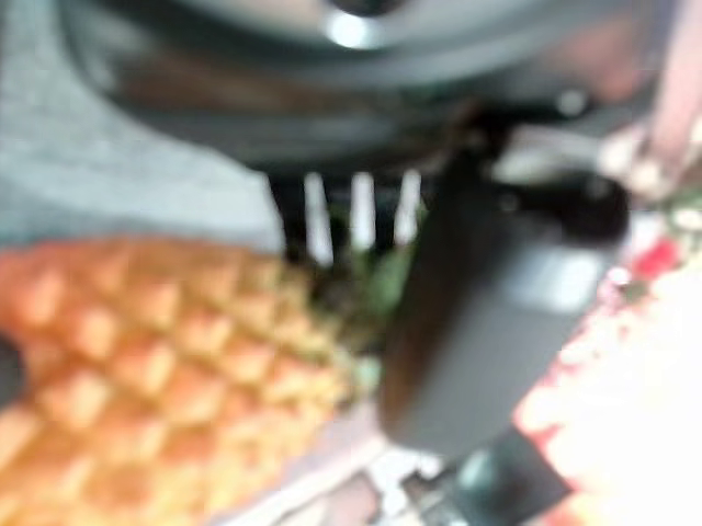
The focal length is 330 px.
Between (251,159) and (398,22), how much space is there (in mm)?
43

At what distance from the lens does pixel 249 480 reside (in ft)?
0.383

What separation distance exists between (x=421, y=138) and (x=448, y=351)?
0.042 meters

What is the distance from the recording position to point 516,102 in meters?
0.050

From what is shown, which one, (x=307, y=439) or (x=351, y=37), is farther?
(x=307, y=439)

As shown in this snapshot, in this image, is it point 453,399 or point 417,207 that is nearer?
point 453,399

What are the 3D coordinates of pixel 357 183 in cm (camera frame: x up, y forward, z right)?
(3.5, 12.5, -0.4)

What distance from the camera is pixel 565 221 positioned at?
4.9cm

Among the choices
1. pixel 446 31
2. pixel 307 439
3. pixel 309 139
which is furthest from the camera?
pixel 307 439

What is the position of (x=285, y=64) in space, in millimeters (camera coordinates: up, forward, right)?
(29, 45, -11)

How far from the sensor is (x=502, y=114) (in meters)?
0.052

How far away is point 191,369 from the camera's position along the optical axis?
10.7 cm

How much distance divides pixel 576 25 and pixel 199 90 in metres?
0.052

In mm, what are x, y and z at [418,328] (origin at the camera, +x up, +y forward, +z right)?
(-12, 75, 12)

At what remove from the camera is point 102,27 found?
0.137ft

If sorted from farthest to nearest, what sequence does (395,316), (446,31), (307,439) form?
(307,439) > (395,316) > (446,31)

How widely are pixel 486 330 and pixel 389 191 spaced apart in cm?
8.2

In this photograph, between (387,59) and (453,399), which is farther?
(453,399)

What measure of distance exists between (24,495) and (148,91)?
0.320 ft

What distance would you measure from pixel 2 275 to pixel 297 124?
0.107 metres

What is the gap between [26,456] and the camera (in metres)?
0.079

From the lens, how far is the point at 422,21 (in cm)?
4.0

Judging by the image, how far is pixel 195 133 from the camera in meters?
0.062
